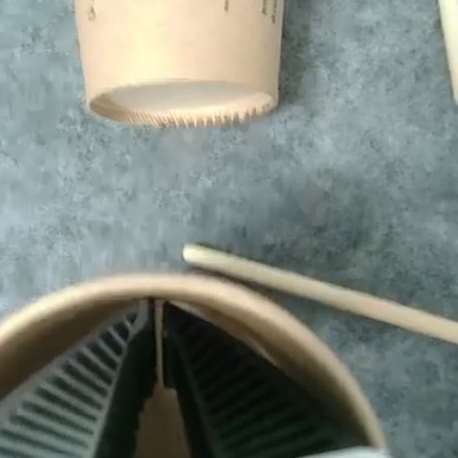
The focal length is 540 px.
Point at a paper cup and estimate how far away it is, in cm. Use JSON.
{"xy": [178, 26], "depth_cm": 11.7}
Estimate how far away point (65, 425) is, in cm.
8.5
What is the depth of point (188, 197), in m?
0.161
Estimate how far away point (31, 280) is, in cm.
16.4
